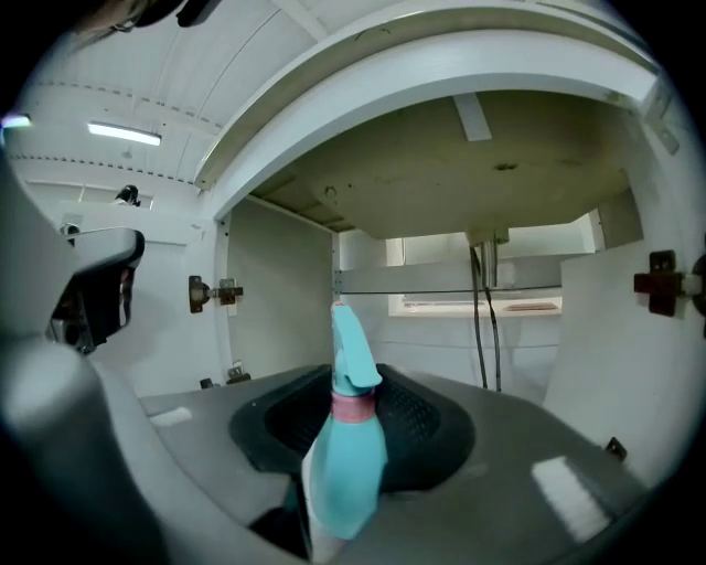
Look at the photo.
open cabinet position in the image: (441,321)
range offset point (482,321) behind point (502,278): 0.06 m
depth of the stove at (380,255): stove not visible
